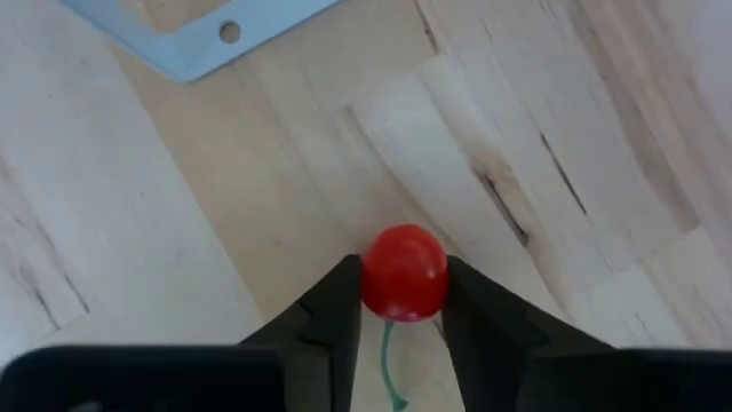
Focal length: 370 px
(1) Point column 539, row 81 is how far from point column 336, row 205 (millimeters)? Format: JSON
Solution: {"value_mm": 73}
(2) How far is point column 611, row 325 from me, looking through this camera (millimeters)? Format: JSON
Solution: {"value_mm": 115}
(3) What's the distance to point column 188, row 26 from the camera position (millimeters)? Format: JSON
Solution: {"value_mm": 109}
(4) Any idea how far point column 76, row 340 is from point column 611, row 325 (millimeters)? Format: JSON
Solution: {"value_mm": 164}
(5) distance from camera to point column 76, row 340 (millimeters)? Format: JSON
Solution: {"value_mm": 110}
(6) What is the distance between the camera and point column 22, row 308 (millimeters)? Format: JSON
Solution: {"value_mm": 110}
